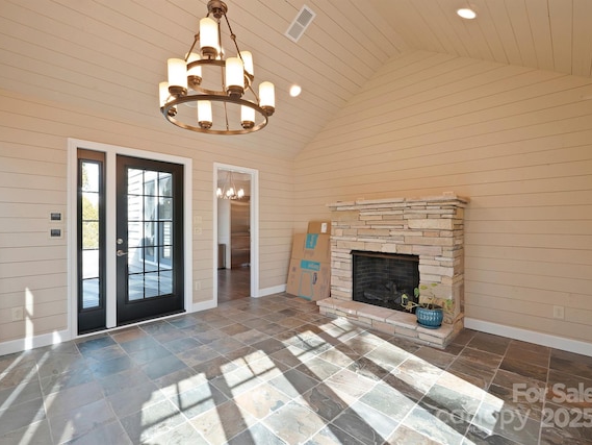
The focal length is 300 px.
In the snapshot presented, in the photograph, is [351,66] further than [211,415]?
Yes

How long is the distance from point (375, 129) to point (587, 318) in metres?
3.25

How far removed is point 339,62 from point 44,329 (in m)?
4.75

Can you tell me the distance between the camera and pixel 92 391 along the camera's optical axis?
2.26m

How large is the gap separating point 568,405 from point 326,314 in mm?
2526

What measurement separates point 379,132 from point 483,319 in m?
2.82

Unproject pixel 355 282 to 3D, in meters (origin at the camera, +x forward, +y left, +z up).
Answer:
(4.38, -0.86, -0.88)

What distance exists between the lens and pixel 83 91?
10.2 feet

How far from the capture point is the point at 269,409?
208 cm

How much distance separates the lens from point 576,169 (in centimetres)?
305

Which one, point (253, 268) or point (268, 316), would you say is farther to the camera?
point (253, 268)

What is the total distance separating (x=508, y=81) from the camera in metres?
3.40

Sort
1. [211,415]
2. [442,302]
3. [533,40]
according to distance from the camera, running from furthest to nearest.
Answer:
1. [442,302]
2. [533,40]
3. [211,415]

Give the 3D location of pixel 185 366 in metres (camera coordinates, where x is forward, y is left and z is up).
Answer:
(2.67, 1.00, -1.30)

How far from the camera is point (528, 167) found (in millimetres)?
3297

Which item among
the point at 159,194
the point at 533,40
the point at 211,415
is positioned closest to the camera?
the point at 211,415

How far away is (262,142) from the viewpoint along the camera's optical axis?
4.90 meters

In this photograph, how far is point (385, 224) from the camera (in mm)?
3919

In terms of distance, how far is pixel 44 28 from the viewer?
2500mm

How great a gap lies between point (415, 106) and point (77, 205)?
4.43m

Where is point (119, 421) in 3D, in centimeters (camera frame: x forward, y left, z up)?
(193, 117, -131)

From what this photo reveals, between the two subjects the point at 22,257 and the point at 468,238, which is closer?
the point at 22,257

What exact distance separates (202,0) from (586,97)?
3.81 meters
